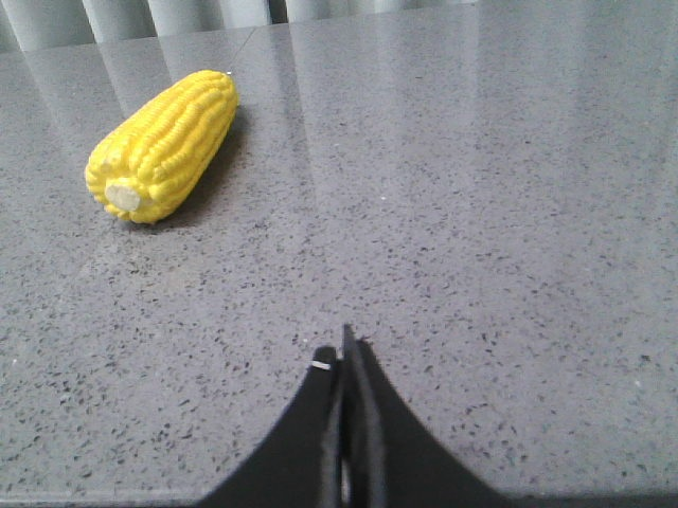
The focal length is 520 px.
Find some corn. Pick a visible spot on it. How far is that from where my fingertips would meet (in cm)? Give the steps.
Where the fingertips would meet: at (349, 384), depth ≈ 11.7 cm
Corn: at (144, 168), depth ≈ 25.8 cm
Ahead = object depth - fingertip depth = 25.8 - 11.7 = 14.1 cm
Right of the fingertips ≈ -9.7 cm
Down from the fingertips ≈ -6.8 cm
Straight-line distance = sqrt(ahead^2 + right^2 + down^2) = sqrt(14.1^2 + (-9.7)^2 + (-6.8)^2) = 18.4 cm
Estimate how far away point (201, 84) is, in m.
0.340
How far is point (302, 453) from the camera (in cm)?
7.3
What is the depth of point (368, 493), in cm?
6.4
